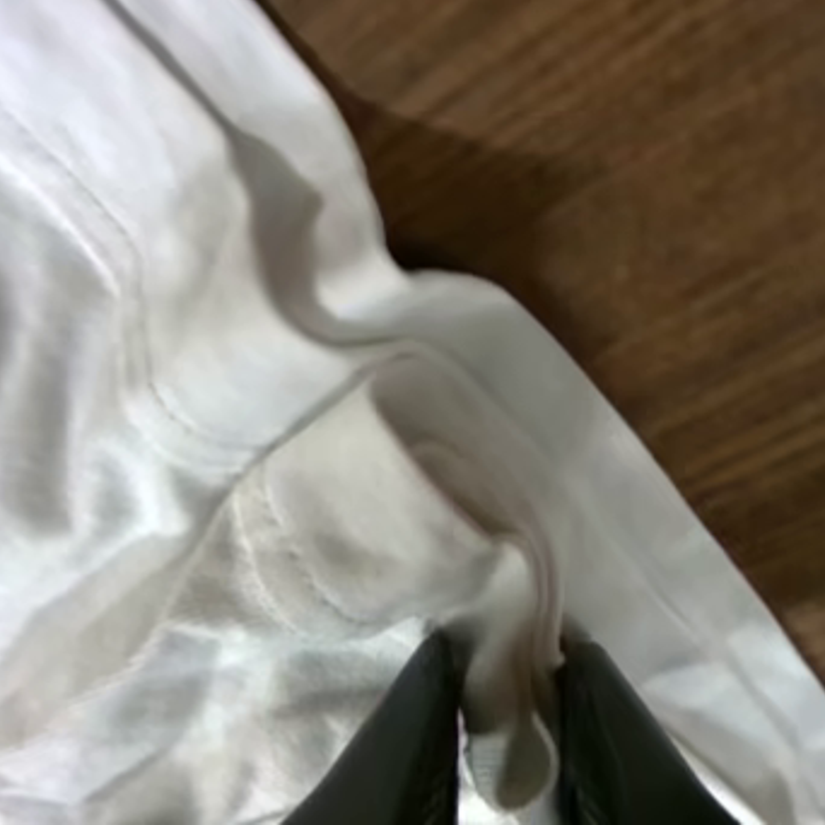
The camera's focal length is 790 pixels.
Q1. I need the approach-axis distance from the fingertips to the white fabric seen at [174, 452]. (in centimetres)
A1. 1.5 cm

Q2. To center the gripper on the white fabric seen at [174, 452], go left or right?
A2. Left

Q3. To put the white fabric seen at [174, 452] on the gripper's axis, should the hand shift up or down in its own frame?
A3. Up

